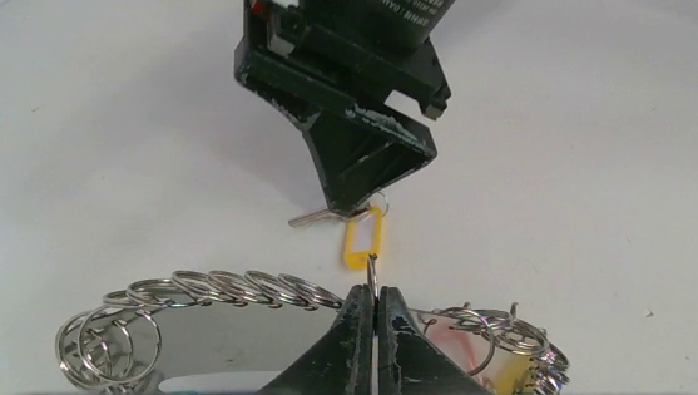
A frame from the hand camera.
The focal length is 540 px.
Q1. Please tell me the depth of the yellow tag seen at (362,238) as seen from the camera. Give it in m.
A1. about 0.331m

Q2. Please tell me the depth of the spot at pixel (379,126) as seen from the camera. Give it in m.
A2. about 0.248m

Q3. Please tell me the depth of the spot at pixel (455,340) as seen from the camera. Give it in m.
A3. about 0.279m

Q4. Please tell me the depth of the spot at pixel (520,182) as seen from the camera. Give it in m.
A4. about 0.337m

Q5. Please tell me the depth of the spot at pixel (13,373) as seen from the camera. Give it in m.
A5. about 0.315m

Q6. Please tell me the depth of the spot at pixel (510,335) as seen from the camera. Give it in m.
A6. about 0.272m

